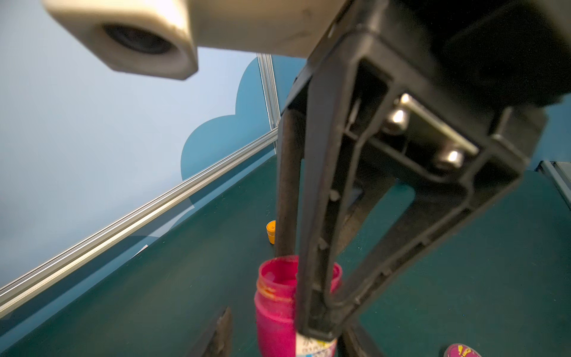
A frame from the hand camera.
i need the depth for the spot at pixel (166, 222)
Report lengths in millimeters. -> about 487 mm
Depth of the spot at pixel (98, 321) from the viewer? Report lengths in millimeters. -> about 314 mm
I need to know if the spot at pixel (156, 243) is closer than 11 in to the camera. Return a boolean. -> false
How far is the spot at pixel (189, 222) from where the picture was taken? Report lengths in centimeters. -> about 48.6 cm
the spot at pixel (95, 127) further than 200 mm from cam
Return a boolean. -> true
